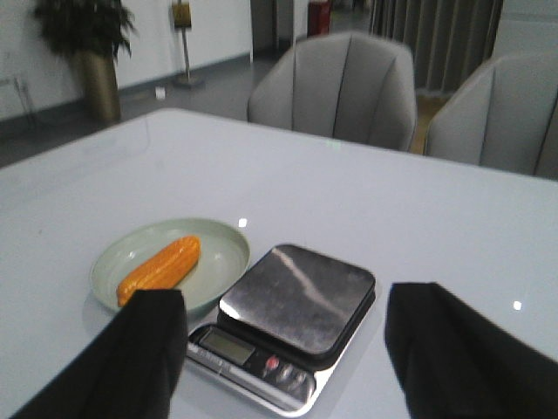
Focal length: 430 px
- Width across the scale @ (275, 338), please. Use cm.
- 13.9 cm wide.
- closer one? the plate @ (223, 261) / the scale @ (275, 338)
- The closer one is the scale.
